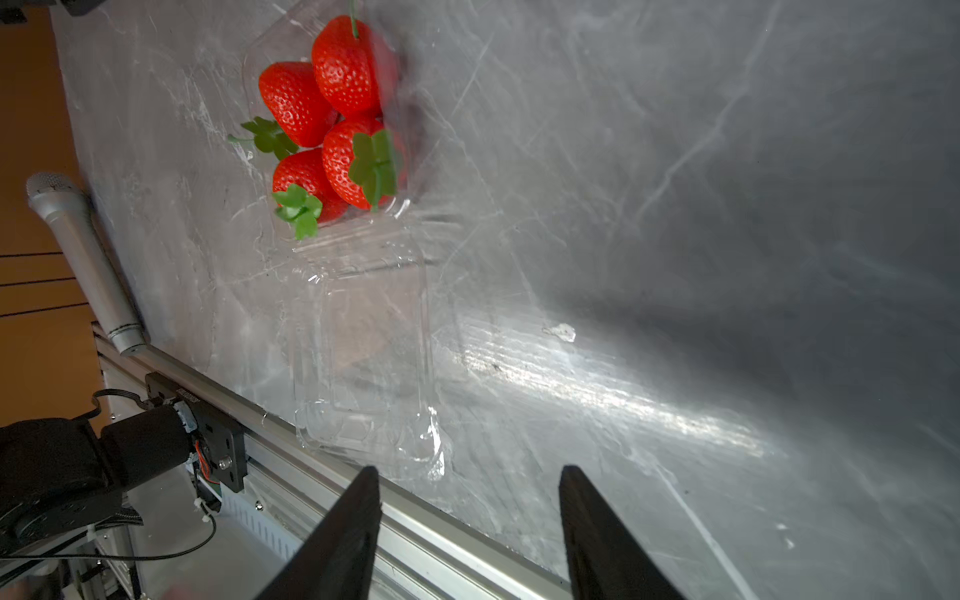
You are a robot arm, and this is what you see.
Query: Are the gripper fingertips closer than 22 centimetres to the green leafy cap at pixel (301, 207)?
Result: yes
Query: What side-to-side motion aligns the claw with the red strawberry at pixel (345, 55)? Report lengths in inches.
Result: 2.2 inches to the left
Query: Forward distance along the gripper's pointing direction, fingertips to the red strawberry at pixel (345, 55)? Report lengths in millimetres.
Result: 110 millimetres
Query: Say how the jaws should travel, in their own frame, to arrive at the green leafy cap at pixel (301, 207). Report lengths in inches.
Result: 3.5 inches to the left, 1.9 inches up, 4.4 inches forward
